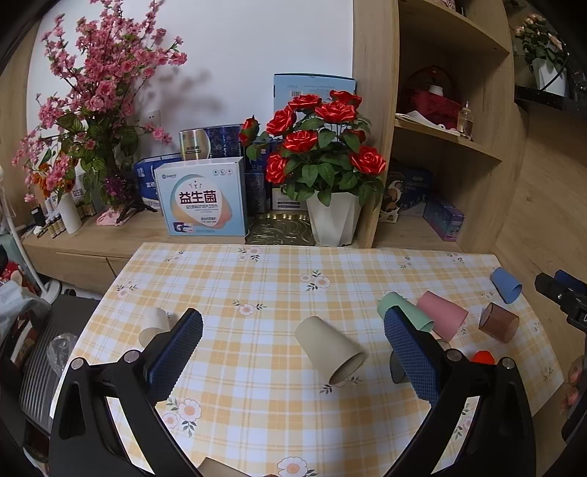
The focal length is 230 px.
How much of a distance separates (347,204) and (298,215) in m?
0.289

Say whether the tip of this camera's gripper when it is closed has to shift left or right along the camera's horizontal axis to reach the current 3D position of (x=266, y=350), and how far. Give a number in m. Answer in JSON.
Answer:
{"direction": "left", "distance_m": 0.044}

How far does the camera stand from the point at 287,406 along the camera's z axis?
10.76 inches

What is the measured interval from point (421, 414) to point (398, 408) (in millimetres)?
44

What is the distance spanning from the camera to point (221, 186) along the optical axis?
0.607m

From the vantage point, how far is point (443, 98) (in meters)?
0.511

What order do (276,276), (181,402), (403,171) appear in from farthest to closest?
1. (403,171)
2. (276,276)
3. (181,402)

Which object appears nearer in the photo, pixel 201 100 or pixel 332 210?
pixel 332 210

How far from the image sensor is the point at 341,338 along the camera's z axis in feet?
1.030

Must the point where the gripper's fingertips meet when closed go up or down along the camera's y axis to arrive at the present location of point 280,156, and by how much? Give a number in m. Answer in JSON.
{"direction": "up", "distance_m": 0.234}

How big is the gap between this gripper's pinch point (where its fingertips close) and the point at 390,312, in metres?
0.057

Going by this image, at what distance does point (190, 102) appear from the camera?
2.299 feet

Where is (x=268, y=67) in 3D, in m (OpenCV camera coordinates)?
(-0.088, -0.645, 0.637)

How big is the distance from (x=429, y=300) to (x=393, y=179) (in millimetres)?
474

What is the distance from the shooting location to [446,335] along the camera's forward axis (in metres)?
0.329

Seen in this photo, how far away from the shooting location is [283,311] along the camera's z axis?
0.432 meters

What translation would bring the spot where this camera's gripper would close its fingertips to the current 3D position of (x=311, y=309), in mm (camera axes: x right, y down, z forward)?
(39, 97, 307)

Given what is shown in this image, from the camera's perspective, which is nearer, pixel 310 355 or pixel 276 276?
pixel 310 355

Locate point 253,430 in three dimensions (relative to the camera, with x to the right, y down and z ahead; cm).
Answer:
(-5.5, 26.5, 23.6)

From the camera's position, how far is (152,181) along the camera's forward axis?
0.790 metres

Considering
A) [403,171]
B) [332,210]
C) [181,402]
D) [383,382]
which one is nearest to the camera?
[181,402]

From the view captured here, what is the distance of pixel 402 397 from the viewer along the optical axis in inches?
10.64

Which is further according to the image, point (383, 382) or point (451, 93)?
point (451, 93)

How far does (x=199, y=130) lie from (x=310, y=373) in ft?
2.352

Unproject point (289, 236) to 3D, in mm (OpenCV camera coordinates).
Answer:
(-7, -22, 708)

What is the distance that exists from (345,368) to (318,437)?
0.409 feet

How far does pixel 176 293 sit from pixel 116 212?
27.62 inches
